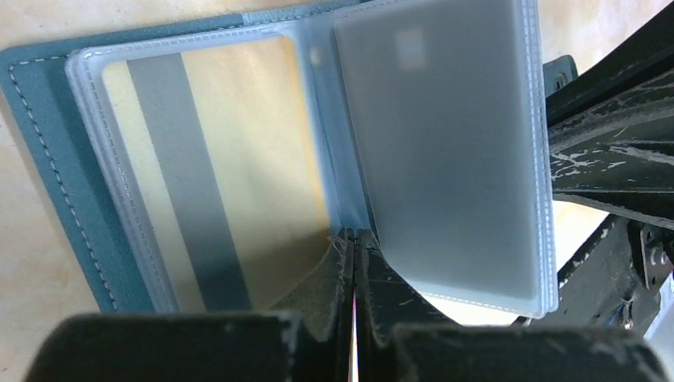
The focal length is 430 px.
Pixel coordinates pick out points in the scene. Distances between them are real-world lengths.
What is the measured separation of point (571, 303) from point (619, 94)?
196mm

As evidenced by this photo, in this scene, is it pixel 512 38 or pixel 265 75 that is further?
pixel 265 75

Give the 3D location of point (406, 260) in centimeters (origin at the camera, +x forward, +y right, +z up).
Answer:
(14.8, 2.4, -2.4)

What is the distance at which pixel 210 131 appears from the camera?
12.1 cm

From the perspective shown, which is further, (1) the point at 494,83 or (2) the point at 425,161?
(2) the point at 425,161

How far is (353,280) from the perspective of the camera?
103 mm

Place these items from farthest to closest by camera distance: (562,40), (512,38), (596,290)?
1. (596,290)
2. (562,40)
3. (512,38)

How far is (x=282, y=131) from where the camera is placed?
13.4 cm

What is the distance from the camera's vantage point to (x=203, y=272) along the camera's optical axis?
125mm

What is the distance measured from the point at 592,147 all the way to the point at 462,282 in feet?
0.186

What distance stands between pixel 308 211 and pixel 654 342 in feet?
1.164

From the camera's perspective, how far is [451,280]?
140 millimetres

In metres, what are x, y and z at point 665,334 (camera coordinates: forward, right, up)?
(0.351, 0.279, -0.122)

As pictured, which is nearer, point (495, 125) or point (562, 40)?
point (495, 125)

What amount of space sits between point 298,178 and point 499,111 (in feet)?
0.212

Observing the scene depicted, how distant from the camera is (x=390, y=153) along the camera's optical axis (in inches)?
5.29

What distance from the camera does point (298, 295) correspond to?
0.091 meters

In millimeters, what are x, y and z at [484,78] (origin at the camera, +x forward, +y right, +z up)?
(105, 37, 28)

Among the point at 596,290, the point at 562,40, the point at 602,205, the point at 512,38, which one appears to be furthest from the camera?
the point at 596,290

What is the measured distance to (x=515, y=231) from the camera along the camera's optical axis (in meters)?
0.118

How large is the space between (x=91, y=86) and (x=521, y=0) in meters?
0.102

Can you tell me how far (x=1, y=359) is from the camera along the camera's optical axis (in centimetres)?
10.5

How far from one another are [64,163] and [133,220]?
0.069ft
